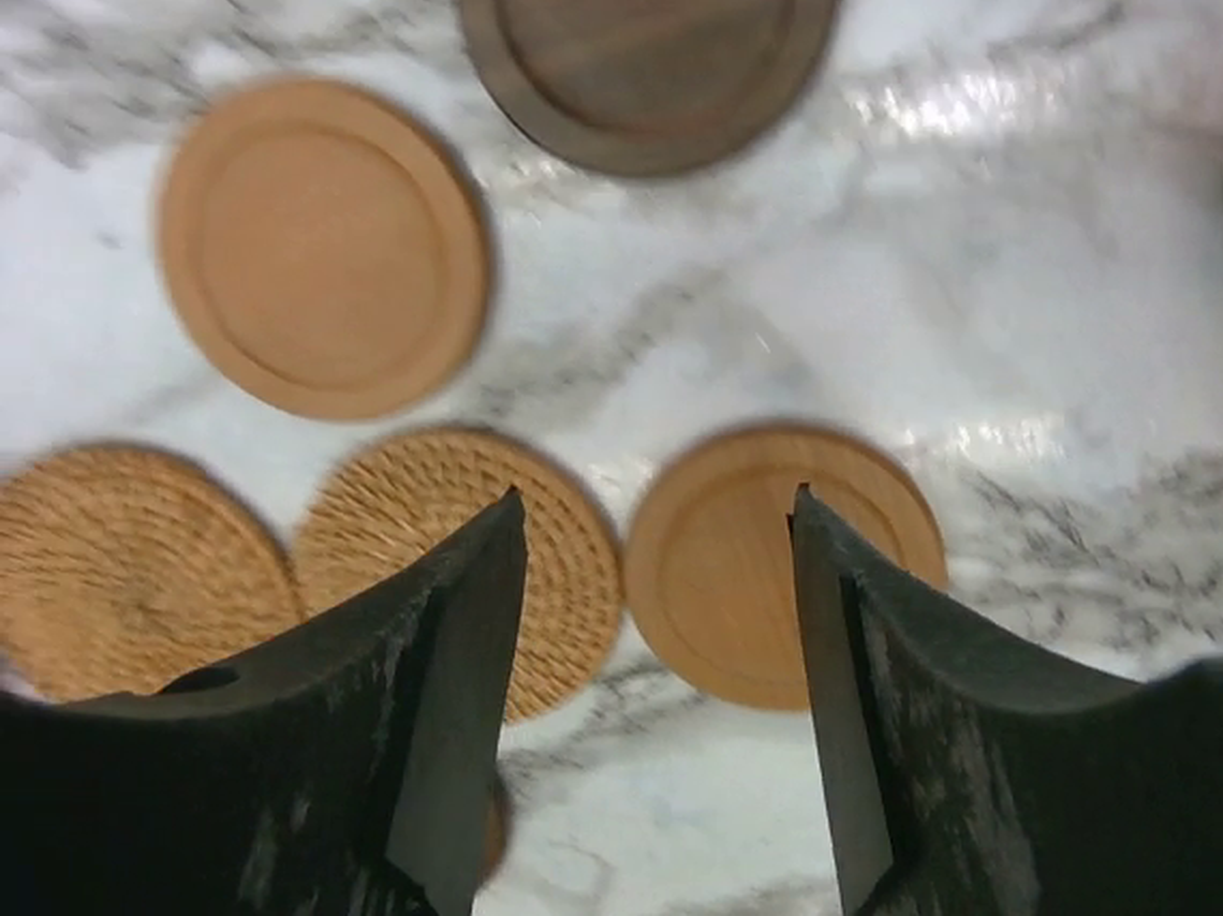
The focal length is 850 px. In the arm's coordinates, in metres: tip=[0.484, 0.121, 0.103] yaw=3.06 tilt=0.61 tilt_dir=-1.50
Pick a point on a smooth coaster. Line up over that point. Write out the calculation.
Smooth coaster: pixel (709, 552)
Going straight down, the gripper lands at: (702, 395)
Offset right in the image ≈ 0.002 m
Offset up in the image ≈ -0.045 m
Image right, in the arm's axes = (cos(yaw), sin(yaw)) = (cos(3.06), sin(3.06)) = (-0.997, 0.082)
Image up, in the arm's axes = (-sin(yaw), cos(yaw)) = (-0.082, -0.997)
Move = offset right * image right + offset up * image up = 0.002 * (-0.997, 0.082) + (-0.045) * (-0.082, -0.997) = (0.002, 0.045) m
Goal = tip + move = (0.484, 0.121) + (0.002, 0.045) = (0.486, 0.166) m
Length of the move = sqrt(0.002^2 + 0.045^2) = 0.045 m
Lined up before the move (within 0.02 m)? 0.045 >= 0.02, so no
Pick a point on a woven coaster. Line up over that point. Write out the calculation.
Woven coaster: pixel (413, 488)
Going straight down, the gripper lands at: (702, 395)
Offset right in the image ≈ -0.082 m
Offset up in the image ≈ -0.027 m
Image right, in the arm's axes = (cos(yaw), sin(yaw)) = (cos(3.06), sin(3.06)) = (-0.997, 0.082)
Image up, in the arm's axes = (-sin(yaw), cos(yaw)) = (-0.082, -0.997)
Move = offset right * image right + offset up * image up = -0.082 * (-0.997, 0.082) + (-0.027) * (-0.082, -0.997) = (0.084, 0.020) m
Goal = tip + move = (0.484, 0.121) + (0.084, 0.020) = (0.568, 0.141) m
Length of the move = sqrt(0.084^2 + 0.020^2) = 0.086 m
Lined up before the move (within 0.02 m)? 0.086 >= 0.02, so no
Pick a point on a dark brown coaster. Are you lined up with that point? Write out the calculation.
Dark brown coaster: pixel (646, 24)
Going straight down, the gripper lands at: (702, 395)
Offset right in the image ≈ -0.010 m
Offset up in the image ≈ 0.091 m
Image right, in the arm's axes = (cos(yaw), sin(yaw)) = (cos(3.06), sin(3.06)) = (-0.997, 0.082)
Image up, in the arm's axes = (-sin(yaw), cos(yaw)) = (-0.082, -0.997)
Move = offset right * image right + offset up * image up = -0.010 * (-0.997, 0.082) + 0.091 * (-0.082, -0.997) = (0.003, -0.092) m
Goal = tip + move = (0.484, 0.121) + (0.003, -0.092) = (0.487, 0.029) m
Length of the move = sqrt(0.003^2 + (-0.092)^2) = 0.092 m
Lined up (within 0.02 m)? 0.092 >= 0.02, so no
